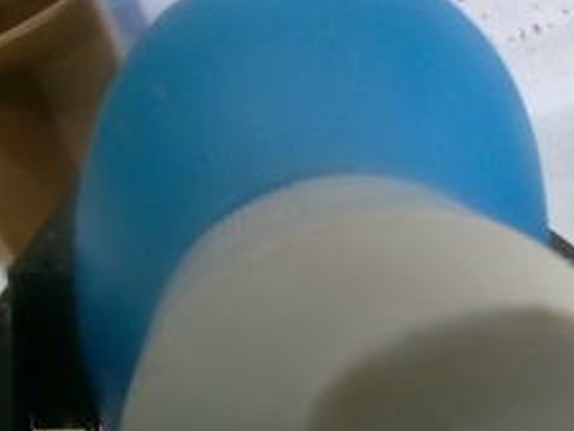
<question>Tell me: pixel (16, 144) or pixel (90, 131), which is nearer the camera?</question>
<answer>Pixel (16, 144)</answer>
<question>Checking: how far is pixel (42, 161) from pixel (90, 131)? Round it.</question>
<answer>6 cm</answer>
<question>How far away from the viewer does pixel (116, 24) sit? Round it.</question>
<answer>24 cm</answer>
<question>How far is pixel (539, 108) from pixel (116, 24)? Round it.</question>
<answer>33 cm</answer>
<question>From the camera's viewpoint, is pixel (42, 161) closer in than pixel (539, 108)? (yes/no)</question>
<answer>Yes</answer>
<question>Estimate how far pixel (1, 317) lies from pixel (16, 144) in the physical scene. Round it.</question>
<answer>27 cm</answer>
